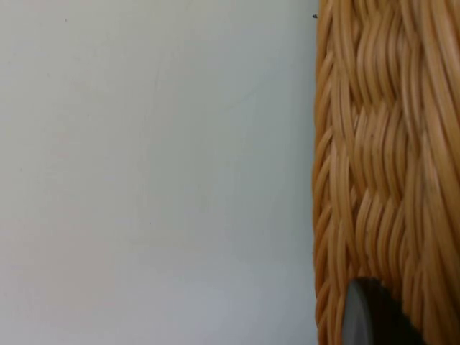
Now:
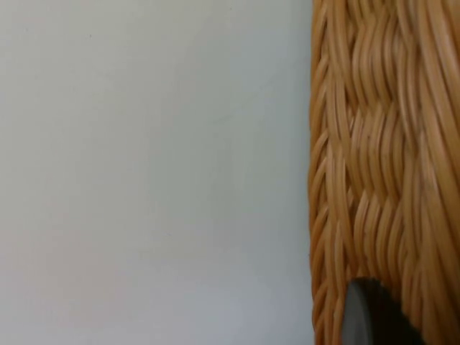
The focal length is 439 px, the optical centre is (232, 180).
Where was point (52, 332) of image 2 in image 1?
[30, 323]
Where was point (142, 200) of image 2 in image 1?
[122, 188]
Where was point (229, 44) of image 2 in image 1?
[210, 28]
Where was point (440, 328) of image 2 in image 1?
on the gripper
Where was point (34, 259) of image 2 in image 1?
[9, 250]
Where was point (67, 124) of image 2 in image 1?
[41, 110]
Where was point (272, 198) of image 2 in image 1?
[256, 185]
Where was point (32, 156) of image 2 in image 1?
[6, 143]
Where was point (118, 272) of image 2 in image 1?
[98, 261]
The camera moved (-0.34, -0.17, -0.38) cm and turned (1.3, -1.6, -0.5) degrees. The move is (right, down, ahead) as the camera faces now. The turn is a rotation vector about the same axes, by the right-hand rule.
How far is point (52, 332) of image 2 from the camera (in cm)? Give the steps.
Match in image 1: (30, 323)
Lens distortion: small
Without the rotation = (30, 323) rotated by (-1.3, 1.6, 0.5) degrees = (42, 331)
Parallax in x = 42 − 52 = -10 px
Pixels from centre = 42 − 232 = -190 px
Depth = (focal length × move right − pixels from centre × move ahead) / parallax = (439 × (-0.34) − (-190) × (-0.38)) / (-10) = (-149.26 − 72.2) / (-10) = -221.46 / (-10) = 22.1 cm
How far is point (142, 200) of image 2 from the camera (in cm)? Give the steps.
Match in image 1: (122, 188)
Lens distortion: small
Without the rotation = (122, 188) rotated by (-1.3, 1.6, 0.5) degrees = (135, 197)
Parallax in x = 135 − 142 = -7 px, too small to triangulate
Estimated depth ≈ 24.0 cm
